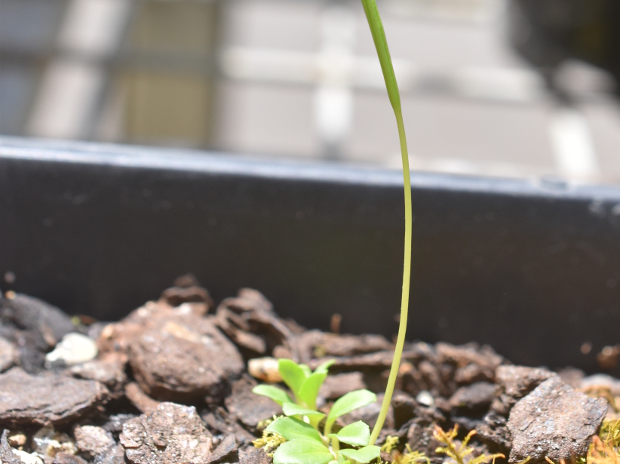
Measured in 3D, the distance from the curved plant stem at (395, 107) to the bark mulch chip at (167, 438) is 5 centimetres.
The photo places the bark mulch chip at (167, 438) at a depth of 19 centimetres.
